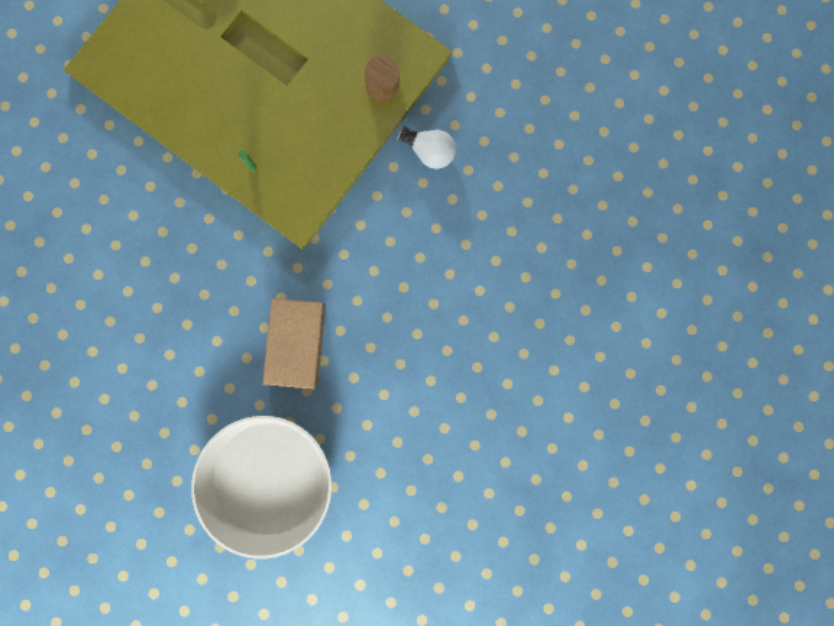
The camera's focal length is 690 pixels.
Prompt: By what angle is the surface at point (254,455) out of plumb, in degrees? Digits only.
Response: 90

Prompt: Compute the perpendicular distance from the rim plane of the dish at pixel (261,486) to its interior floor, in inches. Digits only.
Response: 1

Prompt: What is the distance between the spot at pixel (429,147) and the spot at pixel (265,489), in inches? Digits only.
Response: 10

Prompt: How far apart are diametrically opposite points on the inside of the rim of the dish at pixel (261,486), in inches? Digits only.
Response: 3

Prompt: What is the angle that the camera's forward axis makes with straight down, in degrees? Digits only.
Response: 3

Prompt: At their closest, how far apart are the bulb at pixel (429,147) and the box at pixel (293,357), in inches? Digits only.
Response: 5

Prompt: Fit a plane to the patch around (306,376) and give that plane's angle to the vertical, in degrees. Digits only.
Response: 89

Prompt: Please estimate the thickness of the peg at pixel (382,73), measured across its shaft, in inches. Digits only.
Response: 1

